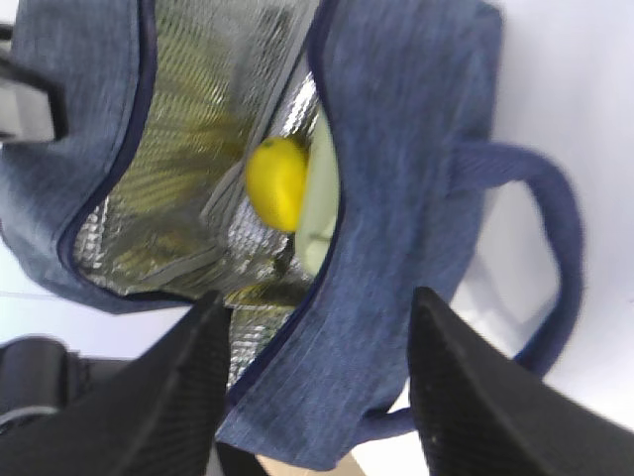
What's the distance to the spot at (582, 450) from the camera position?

60 mm

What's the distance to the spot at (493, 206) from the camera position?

269 mm

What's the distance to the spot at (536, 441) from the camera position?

62 mm

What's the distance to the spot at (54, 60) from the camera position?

191 mm

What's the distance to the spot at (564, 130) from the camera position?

244 mm

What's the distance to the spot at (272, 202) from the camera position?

264 mm

